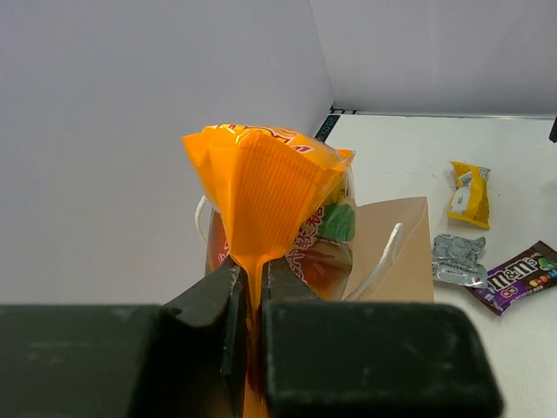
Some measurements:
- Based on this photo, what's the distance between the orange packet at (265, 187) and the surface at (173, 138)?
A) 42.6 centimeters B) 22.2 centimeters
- A
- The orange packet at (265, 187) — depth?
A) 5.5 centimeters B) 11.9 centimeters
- B
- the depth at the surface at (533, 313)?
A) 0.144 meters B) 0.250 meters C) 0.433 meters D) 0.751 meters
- C
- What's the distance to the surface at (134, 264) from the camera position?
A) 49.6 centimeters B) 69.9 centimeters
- A
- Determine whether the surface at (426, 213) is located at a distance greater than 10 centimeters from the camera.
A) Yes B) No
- A
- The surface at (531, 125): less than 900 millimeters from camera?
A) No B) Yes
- B
